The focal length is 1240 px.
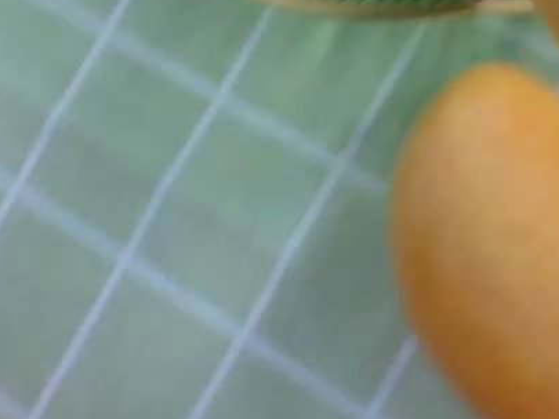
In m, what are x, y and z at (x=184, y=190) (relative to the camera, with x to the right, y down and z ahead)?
(-0.025, -0.005, 0.331)

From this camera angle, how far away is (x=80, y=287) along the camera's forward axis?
336 millimetres

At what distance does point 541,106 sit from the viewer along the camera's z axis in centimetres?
24.8

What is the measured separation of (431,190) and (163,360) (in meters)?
0.104

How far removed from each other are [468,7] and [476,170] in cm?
4.3

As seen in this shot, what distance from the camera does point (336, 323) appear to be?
30.8 cm

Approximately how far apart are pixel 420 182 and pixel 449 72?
67 mm

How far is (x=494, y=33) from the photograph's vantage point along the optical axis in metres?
0.308

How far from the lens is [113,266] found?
1.095 ft

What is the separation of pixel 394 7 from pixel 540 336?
79 millimetres

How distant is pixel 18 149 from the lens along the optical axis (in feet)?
1.159

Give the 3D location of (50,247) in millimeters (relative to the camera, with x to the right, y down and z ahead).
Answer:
(-62, 10, 342)

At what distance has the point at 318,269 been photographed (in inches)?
12.32

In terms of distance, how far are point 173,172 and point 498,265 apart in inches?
4.79

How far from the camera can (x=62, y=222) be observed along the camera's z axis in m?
0.343

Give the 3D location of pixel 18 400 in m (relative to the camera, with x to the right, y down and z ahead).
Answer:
(-0.069, 0.051, 0.334)

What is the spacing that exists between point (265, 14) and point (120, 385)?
105 millimetres

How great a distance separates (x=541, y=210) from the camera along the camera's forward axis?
235mm
